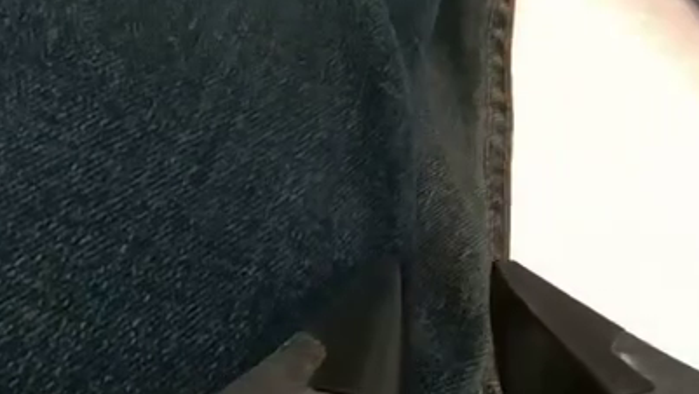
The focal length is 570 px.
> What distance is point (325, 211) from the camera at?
116 millimeters
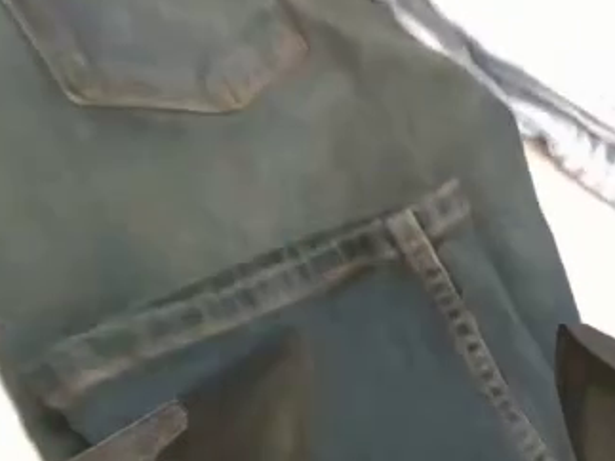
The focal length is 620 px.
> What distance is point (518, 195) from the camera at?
335 millimeters
